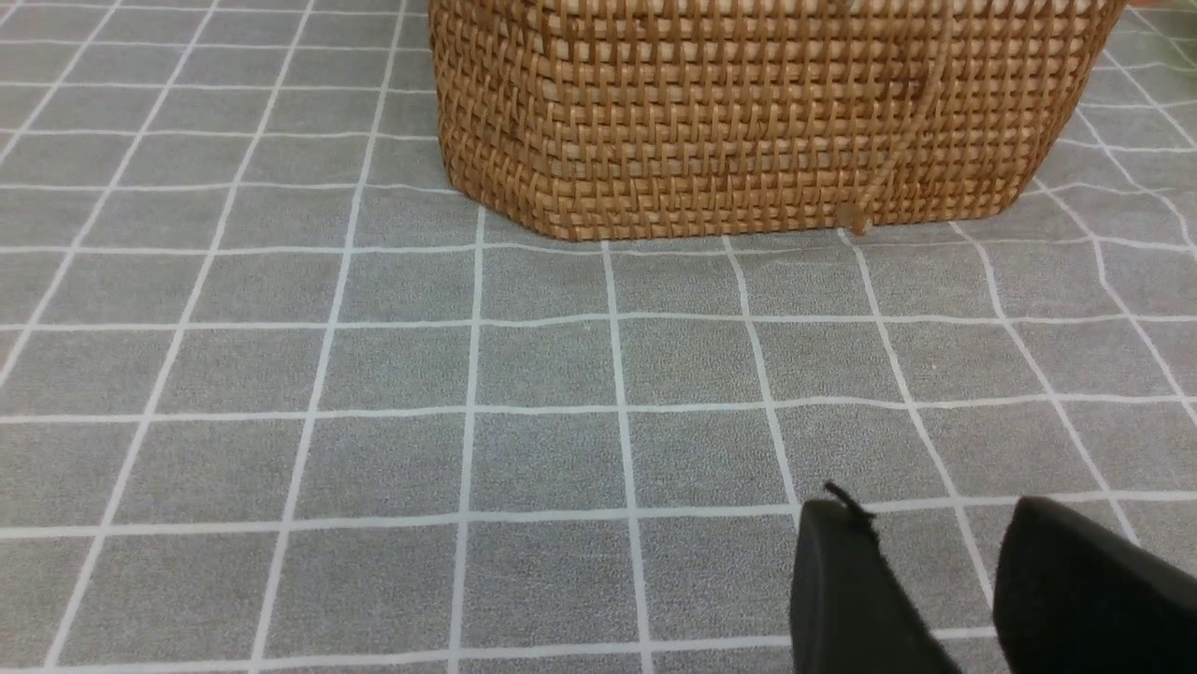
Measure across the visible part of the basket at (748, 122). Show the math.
Physical size ~ 24.5 cm
Opposite edges: (438, 120), (1067, 120)
Apparent size = 1067 - 438 = 629 px
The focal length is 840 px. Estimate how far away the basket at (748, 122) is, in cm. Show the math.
Depth = focal length * physical size / apparent size = 840 * 24.5 / 629 = 32.7 cm
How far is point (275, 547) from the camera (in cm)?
23.1
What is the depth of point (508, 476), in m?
0.250
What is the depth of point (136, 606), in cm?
21.6
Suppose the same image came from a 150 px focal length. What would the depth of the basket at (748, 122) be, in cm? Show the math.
Depth = focal length * physical size / apparent size = 150 * 24.5 / 629 = 5.8 cm
